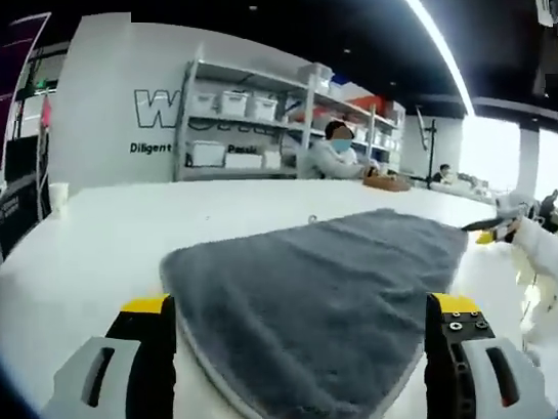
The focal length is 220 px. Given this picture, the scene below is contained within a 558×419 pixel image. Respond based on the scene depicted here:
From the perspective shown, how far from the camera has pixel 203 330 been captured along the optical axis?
167mm

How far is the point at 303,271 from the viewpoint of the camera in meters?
0.29

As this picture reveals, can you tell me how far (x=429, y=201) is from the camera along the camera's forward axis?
38.91 inches

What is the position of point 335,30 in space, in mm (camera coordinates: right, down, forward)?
(710, -2472, 2167)

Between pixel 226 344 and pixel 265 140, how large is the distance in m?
3.12

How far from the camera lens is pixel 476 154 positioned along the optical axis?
12.489 feet

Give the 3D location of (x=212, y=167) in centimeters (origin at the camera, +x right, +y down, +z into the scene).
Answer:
(-71.4, -43.9, 221.3)

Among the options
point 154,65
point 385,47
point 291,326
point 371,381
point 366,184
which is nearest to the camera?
point 371,381

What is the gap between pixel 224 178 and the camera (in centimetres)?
278.5

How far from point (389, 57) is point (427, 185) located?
2455mm

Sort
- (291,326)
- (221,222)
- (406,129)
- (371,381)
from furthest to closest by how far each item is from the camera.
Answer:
(406,129)
(221,222)
(291,326)
(371,381)

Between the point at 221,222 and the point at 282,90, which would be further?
the point at 282,90

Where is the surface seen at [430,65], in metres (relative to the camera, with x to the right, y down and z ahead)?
(2.599, -2.549, 2.477)

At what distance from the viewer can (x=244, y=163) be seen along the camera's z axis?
252.8cm

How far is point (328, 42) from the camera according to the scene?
2514 mm

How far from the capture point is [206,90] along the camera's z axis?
232.1 centimetres

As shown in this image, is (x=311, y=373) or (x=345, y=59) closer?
(x=311, y=373)

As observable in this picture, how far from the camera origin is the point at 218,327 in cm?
17.4

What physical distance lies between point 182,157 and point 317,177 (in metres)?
1.30

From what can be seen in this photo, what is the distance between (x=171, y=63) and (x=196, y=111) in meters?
0.90

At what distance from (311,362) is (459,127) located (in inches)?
266.15

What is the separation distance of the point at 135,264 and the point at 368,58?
4.09m

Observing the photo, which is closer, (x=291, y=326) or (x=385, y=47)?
(x=291, y=326)
